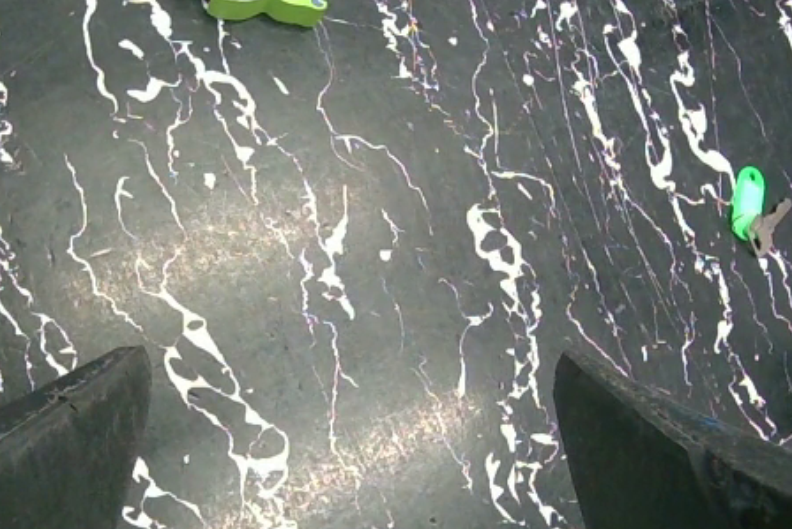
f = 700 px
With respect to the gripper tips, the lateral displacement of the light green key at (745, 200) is 24.1 centimeters right.
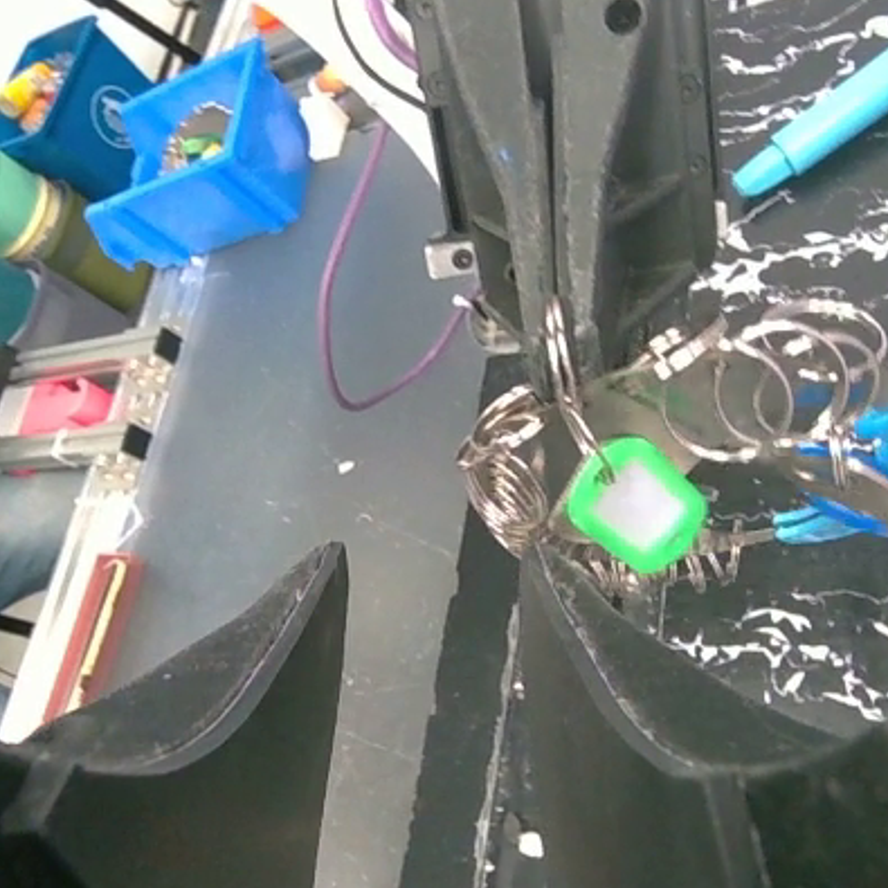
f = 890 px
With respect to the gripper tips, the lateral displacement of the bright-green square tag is 3.5 centimeters right.
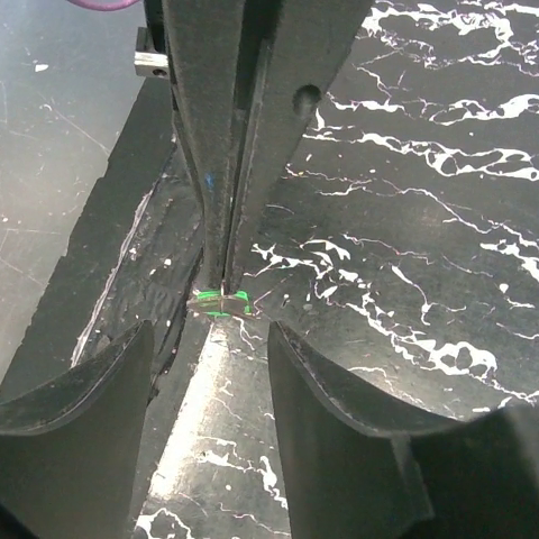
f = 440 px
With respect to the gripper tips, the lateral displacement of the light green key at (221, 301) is 0.5 centimeters right.
